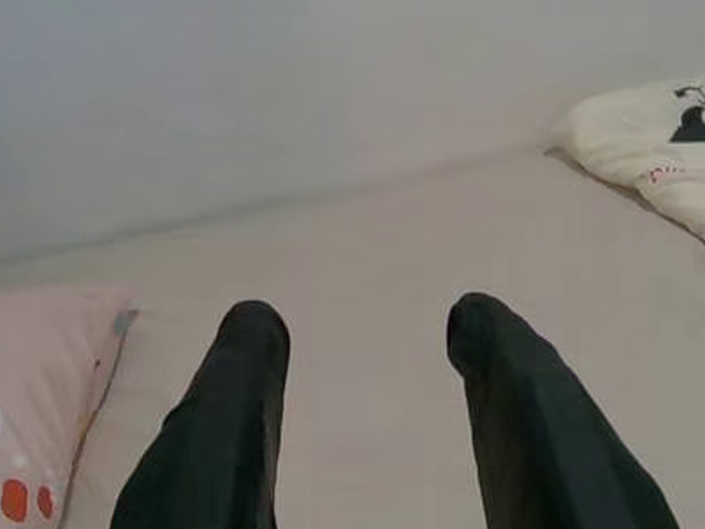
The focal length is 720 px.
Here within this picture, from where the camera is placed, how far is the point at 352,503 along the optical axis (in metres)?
0.631

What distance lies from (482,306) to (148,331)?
2.705 feet

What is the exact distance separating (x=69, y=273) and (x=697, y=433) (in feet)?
2.634

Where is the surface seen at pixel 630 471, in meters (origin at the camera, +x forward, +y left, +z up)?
(0.072, -0.027, -0.020)

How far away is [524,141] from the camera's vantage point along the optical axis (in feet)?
3.837

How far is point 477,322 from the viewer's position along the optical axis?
0.333 ft

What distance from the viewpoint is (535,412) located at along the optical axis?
0.079 meters

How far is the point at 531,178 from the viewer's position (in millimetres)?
1091

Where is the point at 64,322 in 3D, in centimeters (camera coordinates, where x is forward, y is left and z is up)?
(76.4, 30.9, -6.2)

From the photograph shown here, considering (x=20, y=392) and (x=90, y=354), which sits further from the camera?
(x=90, y=354)

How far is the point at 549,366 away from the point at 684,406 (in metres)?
0.659

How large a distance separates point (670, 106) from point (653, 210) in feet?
0.729

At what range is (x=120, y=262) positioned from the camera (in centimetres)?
102.0

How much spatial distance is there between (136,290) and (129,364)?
147 mm

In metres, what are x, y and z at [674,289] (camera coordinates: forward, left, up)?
(0.819, -0.358, -0.026)

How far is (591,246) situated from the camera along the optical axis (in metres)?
0.910

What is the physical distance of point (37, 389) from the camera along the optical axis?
26.21 inches

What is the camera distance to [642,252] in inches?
35.01

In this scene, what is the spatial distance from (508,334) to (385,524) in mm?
552
